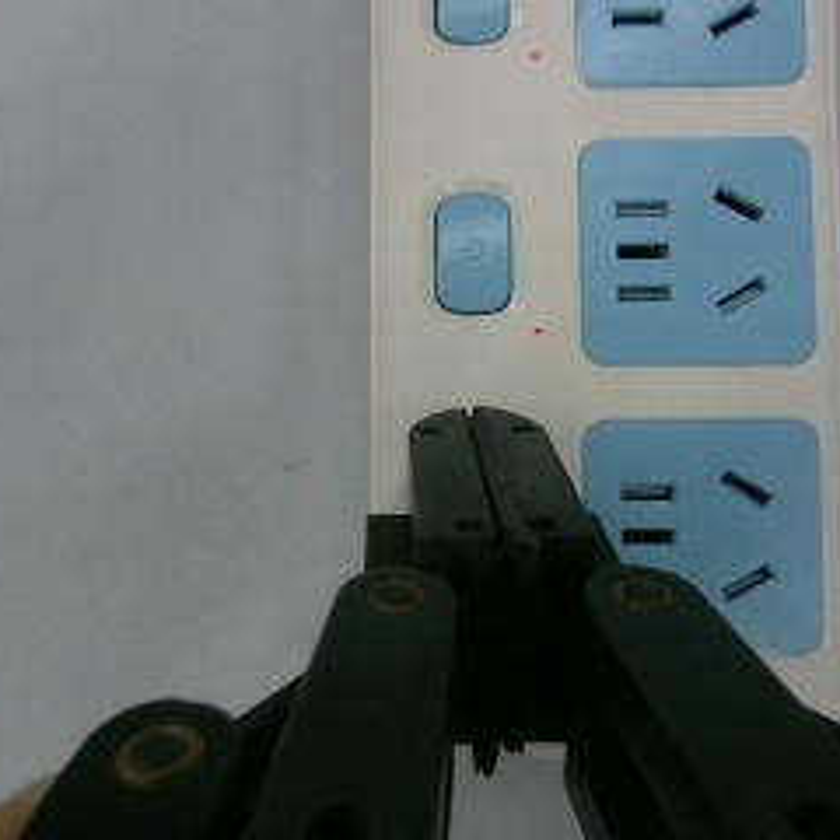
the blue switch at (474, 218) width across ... 11 millimeters
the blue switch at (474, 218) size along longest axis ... 18 millimeters
